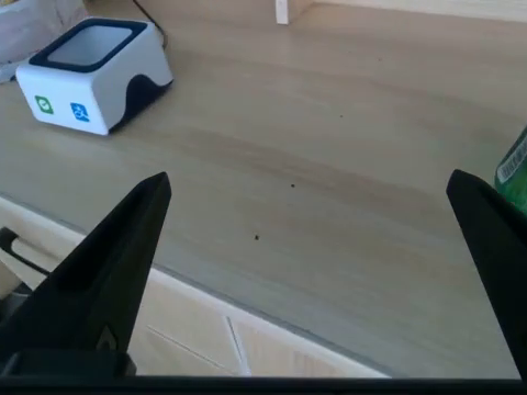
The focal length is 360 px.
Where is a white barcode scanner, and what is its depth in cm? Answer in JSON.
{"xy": [97, 76], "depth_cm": 31.1}
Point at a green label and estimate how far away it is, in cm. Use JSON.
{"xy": [43, 103], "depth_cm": 34.1}
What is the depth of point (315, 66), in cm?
42.2
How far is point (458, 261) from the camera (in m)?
0.223
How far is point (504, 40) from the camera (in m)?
0.440
